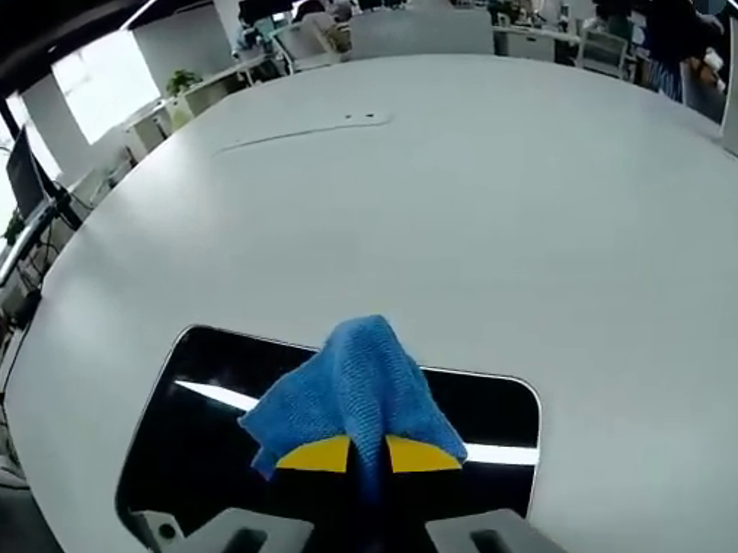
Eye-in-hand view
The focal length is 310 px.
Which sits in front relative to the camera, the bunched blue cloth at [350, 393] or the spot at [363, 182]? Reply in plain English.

In the comparison between the bunched blue cloth at [350, 393] and the spot at [363, 182], the closer to the camera is the bunched blue cloth at [350, 393].

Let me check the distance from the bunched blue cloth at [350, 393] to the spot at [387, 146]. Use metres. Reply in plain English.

A string stretched from the bunched blue cloth at [350, 393] to the spot at [387, 146] would measure 0.294 m.

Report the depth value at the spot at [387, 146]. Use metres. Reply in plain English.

The camera's distance to the spot at [387, 146] comes out to 0.328 m.

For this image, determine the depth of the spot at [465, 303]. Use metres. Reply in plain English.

The camera is separated from the spot at [465, 303] by 0.174 m.

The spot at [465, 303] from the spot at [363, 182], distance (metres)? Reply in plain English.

A straight line from the spot at [465, 303] to the spot at [363, 182] would be 0.162 m long.

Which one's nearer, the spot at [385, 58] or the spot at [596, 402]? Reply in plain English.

Measured from the camera, the closer of the spot at [385, 58] and the spot at [596, 402] is the spot at [596, 402].

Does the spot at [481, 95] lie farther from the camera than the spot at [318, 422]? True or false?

True.

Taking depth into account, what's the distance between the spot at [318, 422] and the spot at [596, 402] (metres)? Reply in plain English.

Between the spot at [318, 422] and the spot at [596, 402], the distance is 0.141 m.

